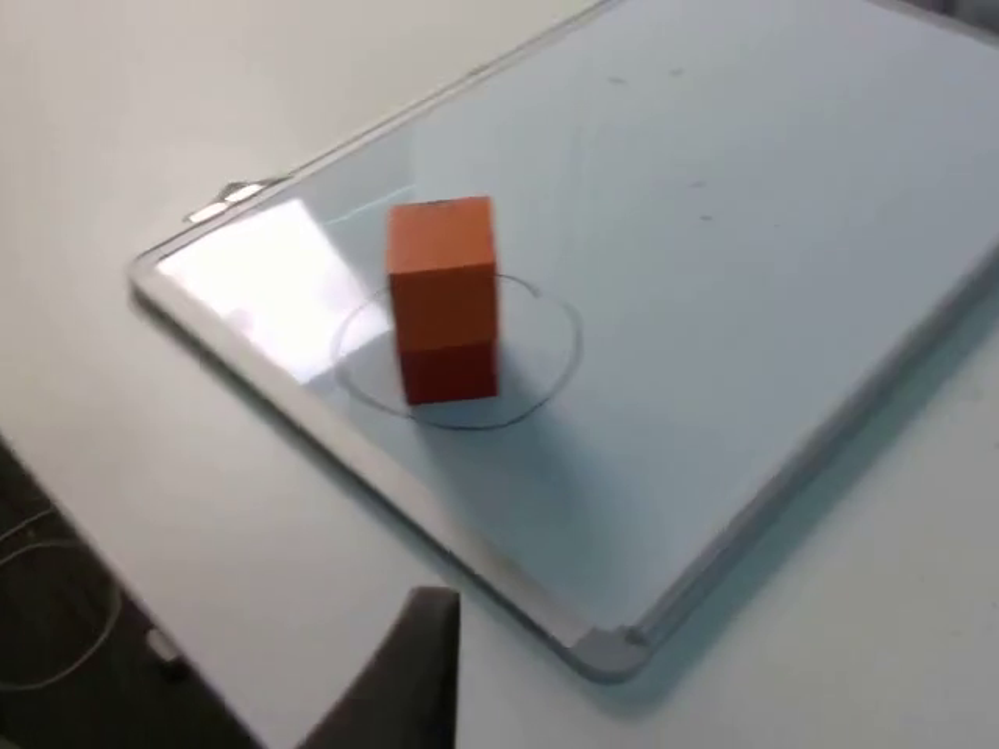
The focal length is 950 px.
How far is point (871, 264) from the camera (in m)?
0.556
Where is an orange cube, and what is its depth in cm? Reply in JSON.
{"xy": [442, 250], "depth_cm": 42.8}
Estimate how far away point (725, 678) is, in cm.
40.0
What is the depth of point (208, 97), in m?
0.717
